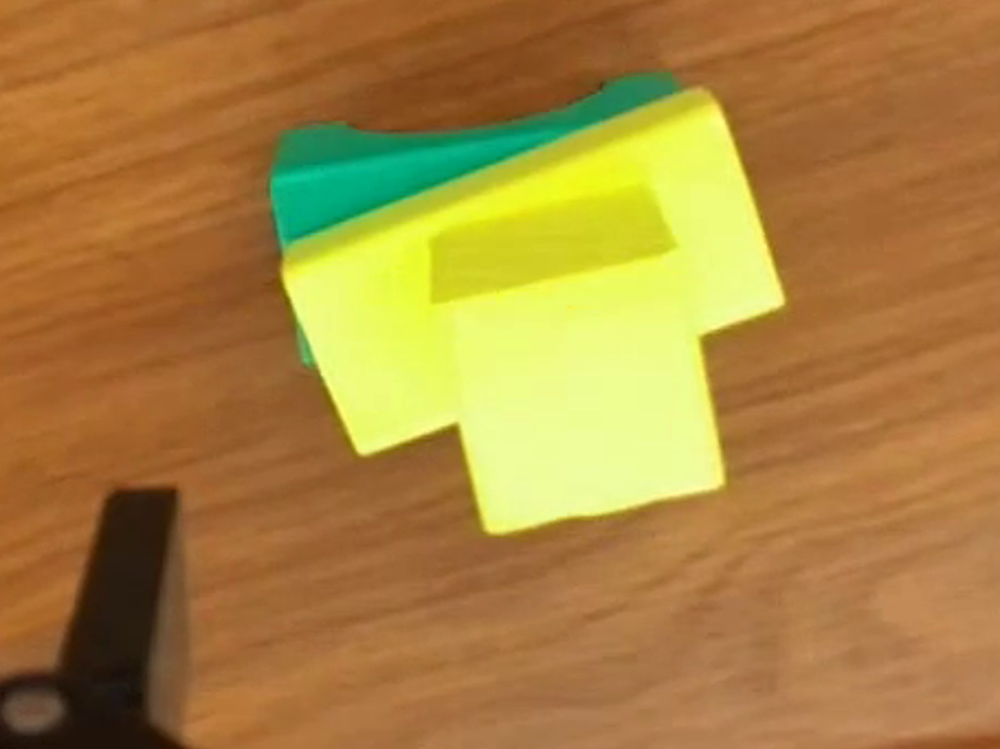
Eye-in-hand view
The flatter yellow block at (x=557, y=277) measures 0.027 m across.
